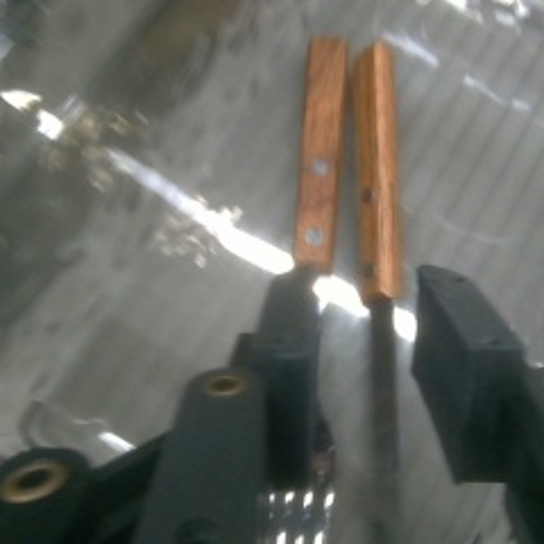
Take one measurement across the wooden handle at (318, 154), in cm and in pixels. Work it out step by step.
True size ≈ 1.4 cm
Edges: (303, 153), (341, 156)
Size in pixels = √((341 - 303)² + (156 - 153)²) = 38 px
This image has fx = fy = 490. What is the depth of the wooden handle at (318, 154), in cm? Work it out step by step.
Depth = focal length × true size / size in pixels = 490 × 1.4 / 38 = 18.1 cm
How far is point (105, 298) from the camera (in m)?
0.179
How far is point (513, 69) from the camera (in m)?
0.207
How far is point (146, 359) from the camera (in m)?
0.174
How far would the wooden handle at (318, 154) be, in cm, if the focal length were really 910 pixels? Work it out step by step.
Depth = focal length × true size / size in pixels = 910 × 1.4 / 38 = 33.5 cm
